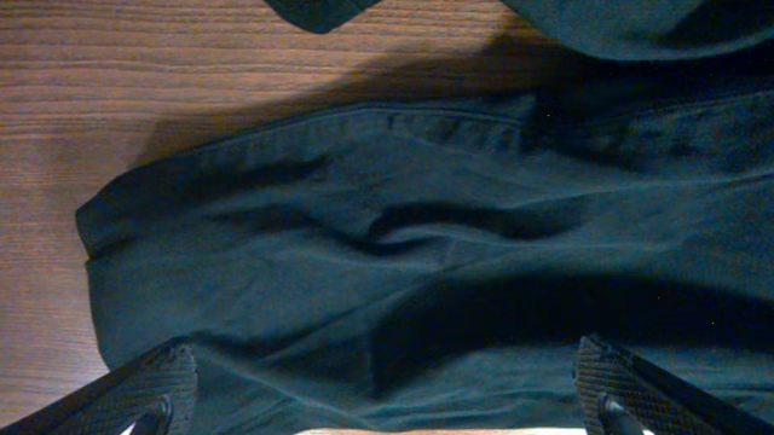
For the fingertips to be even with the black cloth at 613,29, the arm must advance 0.12 m.
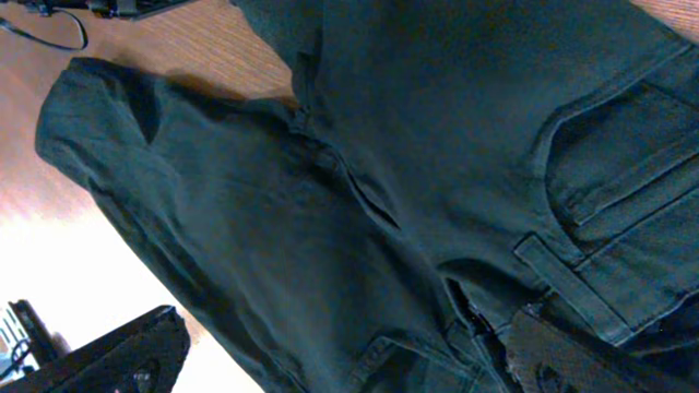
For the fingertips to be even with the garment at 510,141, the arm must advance 0.14 m.
